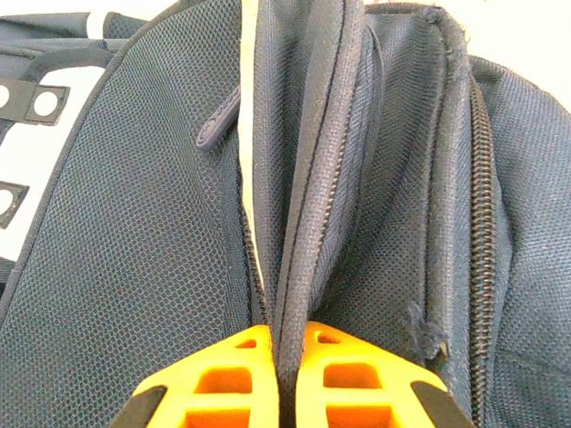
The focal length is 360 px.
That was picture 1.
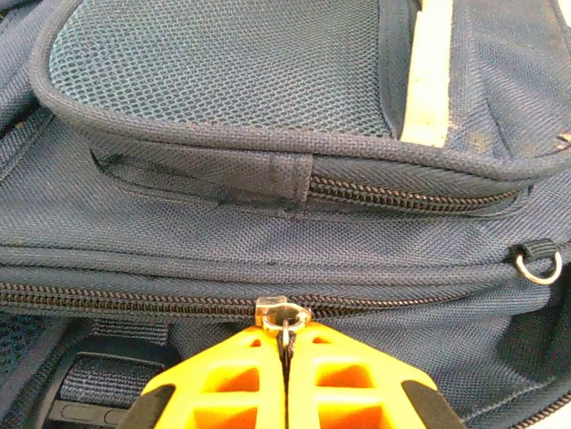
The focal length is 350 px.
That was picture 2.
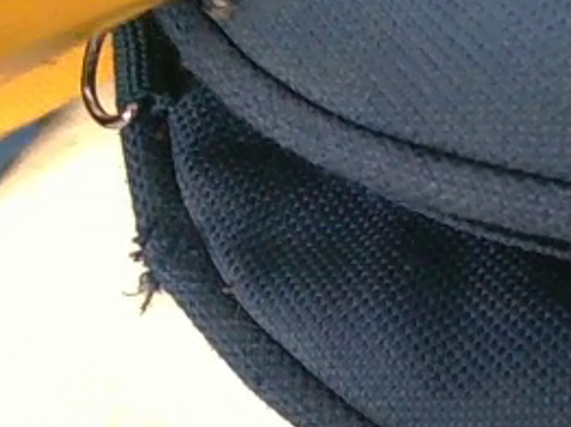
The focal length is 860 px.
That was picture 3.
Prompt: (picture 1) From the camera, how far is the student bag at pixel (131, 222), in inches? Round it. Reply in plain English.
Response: Maybe 5 inches.

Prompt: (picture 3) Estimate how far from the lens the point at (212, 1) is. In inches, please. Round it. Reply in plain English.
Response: I'd say 3 inches.

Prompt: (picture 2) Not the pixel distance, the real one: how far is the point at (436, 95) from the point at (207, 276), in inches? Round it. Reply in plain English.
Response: The distance is about 3 inches.

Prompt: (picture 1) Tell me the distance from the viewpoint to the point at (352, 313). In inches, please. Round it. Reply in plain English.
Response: Estimated at 4 inches.

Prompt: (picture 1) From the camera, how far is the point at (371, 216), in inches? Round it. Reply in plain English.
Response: Around 4 inches.

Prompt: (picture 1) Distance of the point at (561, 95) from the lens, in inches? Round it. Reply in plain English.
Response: Around 16 inches.

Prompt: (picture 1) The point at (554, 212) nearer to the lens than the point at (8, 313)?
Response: yes

